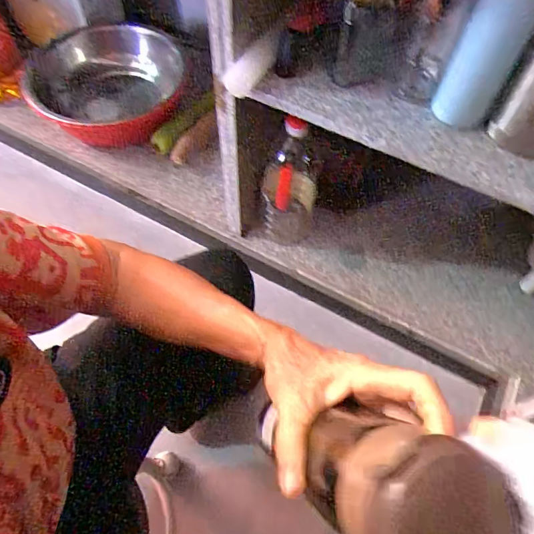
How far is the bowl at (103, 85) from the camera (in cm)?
98.0
